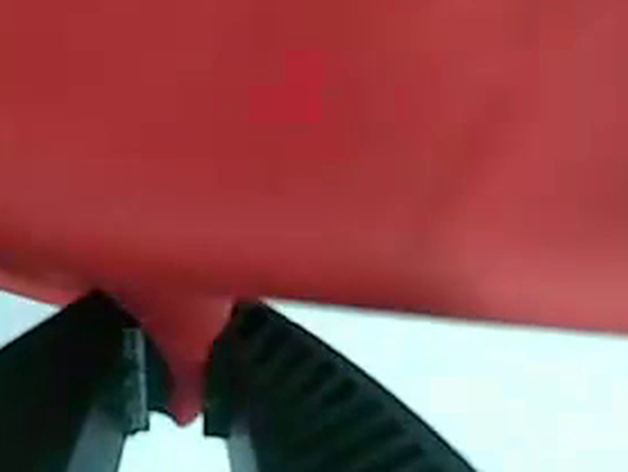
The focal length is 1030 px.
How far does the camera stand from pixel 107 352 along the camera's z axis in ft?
0.381

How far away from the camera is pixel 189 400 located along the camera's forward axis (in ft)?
0.415

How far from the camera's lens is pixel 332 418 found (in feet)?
0.354

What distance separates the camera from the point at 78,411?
0.344 ft

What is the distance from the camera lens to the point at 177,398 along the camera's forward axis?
12.6 cm

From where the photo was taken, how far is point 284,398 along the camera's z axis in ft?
0.361

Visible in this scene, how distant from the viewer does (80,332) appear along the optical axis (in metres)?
0.119
